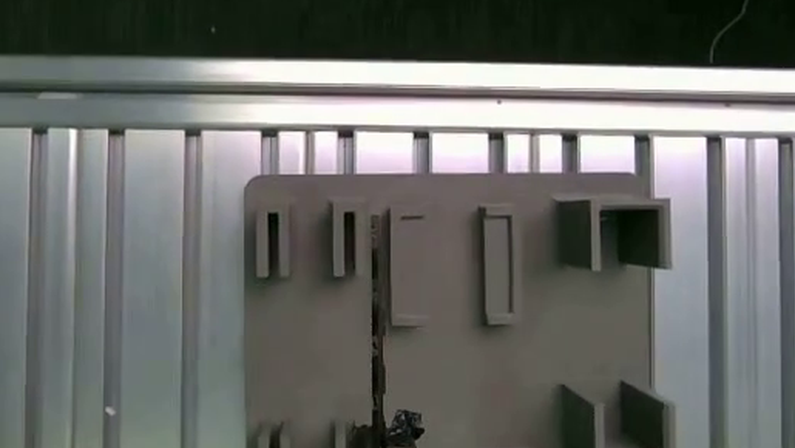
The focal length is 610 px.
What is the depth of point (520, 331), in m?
0.313
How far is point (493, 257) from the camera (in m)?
0.305
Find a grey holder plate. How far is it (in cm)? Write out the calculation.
Location: (519, 342)
Edge pixels: (246, 352), (650, 352)
Size in the image = 650 − 246 = 404 px
Actual size ≈ 20.9 cm
Distance from the camera = focal length × actual size ÷ size in the image = 610 × 20.9 ÷ 404 = 31.6 cm
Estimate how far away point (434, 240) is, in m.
0.312
